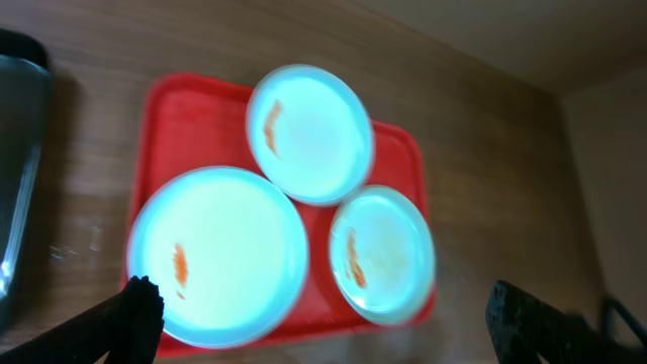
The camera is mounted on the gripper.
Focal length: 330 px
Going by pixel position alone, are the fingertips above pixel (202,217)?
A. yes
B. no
B.
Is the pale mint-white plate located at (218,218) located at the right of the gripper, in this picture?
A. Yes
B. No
B.
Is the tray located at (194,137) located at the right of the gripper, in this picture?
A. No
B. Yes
A.
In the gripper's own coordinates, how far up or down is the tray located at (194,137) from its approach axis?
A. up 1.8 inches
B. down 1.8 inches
B.
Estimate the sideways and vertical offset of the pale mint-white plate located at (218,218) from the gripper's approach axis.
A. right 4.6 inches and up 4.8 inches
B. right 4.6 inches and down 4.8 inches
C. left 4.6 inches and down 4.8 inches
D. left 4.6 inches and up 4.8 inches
C.
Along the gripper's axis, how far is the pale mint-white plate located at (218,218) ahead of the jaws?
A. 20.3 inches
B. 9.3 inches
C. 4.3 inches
B.
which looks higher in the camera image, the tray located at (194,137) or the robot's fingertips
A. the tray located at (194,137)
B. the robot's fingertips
A.
